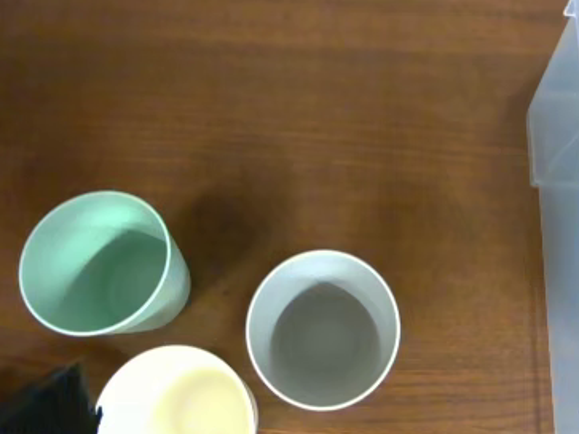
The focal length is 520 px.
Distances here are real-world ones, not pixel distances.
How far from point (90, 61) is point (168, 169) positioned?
0.12 m

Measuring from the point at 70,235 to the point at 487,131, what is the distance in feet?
0.95

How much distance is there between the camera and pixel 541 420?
12.20 inches

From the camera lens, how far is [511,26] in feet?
1.31

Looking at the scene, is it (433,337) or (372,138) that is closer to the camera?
(433,337)

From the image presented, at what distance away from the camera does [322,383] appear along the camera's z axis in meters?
0.32

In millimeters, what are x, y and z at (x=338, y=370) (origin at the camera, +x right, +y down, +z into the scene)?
(32, 97, 326)

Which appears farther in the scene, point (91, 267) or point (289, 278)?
point (91, 267)

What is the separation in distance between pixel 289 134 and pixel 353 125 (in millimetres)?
48

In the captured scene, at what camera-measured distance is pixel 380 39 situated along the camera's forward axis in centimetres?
40.7

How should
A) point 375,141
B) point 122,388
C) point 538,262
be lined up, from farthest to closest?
point 375,141, point 538,262, point 122,388

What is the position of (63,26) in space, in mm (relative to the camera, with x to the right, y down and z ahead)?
(-184, -156, 440)

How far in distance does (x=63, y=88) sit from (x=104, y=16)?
0.235 ft

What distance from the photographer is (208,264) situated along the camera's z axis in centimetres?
36.3

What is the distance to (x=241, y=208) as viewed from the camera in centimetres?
37.3

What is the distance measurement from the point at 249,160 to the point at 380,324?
0.521 ft

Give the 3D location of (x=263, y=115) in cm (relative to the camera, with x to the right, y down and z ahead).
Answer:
(-1.8, -7.7, 39.5)

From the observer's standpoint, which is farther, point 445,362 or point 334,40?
point 334,40

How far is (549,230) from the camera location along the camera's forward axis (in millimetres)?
323

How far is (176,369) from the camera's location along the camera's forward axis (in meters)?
0.29

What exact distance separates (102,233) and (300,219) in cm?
12.7

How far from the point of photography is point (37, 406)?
0.273 feet

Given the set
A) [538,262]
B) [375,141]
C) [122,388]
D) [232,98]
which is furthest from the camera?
[232,98]
